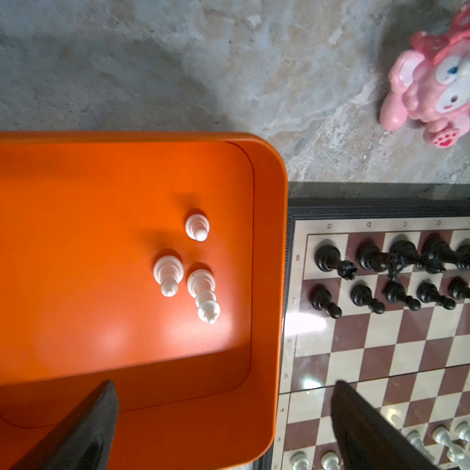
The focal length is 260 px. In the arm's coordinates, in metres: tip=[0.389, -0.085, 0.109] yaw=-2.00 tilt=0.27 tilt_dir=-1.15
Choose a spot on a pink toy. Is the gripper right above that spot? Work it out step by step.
Pink toy: at (441, 75)
Where the gripper would land: (202, 310)
Offset right in the image ≈ 0.138 m
Offset up in the image ≈ 0.119 m
Image right, in the arm's axes = (cos(yaw), sin(yaw)) = (cos(-2.00), sin(-2.00)) = (-0.416, -0.909)
Image up, in the arm's axes = (-sin(yaw), cos(yaw)) = (0.909, -0.416)
Move = offset right × image right + offset up × image up = 0.138 × (-0.416, -0.909) + 0.119 × (0.909, -0.416) = (0.051, -0.175) m
Target = tip + move = (0.389, -0.085) + (0.051, -0.175) = (0.440, -0.260) m
Length of the move = √(0.051² + (-0.175)²) = 0.182 m
Lined up (within 0.02 m)? 0.182 ≥ 0.02, so no
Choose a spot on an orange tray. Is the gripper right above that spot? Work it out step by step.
Orange tray: at (13, 232)
Where the gripper would land: (202, 310)
Offset right in the image ≈ -0.105 m
Offset up in the image ≈ 0.038 m
Image right, in the arm's axes = (cos(yaw), sin(yaw)) = (cos(-2.00), sin(-2.00)) = (-0.416, -0.909)
Image up, in the arm's axes = (-sin(yaw), cos(yaw)) = (0.909, -0.416)
Move = offset right × image right + offset up × image up = -0.105 × (-0.416, -0.909) + 0.038 × (0.909, -0.416) = (0.078, 0.080) m
Target = tip + move = (0.389, -0.085) + (0.078, 0.080) = (0.467, -0.005) m
Length of the move = √(0.078² + 0.080²) = 0.112 m
Lined up (within 0.02 m)? 0.112 ≥ 0.02, so no
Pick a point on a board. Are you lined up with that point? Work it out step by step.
Board: at (436, 364)
Where the gripper would land: (202, 310)
Offset right in the image ≈ 0.218 m
Offset up in the image ≈ -0.092 m
Image right, in the arm's axes = (cos(yaw), sin(yaw)) = (cos(-2.00), sin(-2.00)) = (-0.416, -0.909)
Image up, in the arm's axes = (-sin(yaw), cos(yaw)) = (0.909, -0.416)
Move = offset right × image right + offset up × image up = 0.218 × (-0.416, -0.909) + (-0.092) × (0.909, -0.416) = (-0.174, -0.160) m
Target = tip + move = (0.389, -0.085) + (-0.174, -0.160) = (0.215, -0.245) m
Length of the move = √((-0.174)² + (-0.160)²) = 0.236 m
Lined up (within 0.02 m)? 0.236 ≥ 0.02, so no
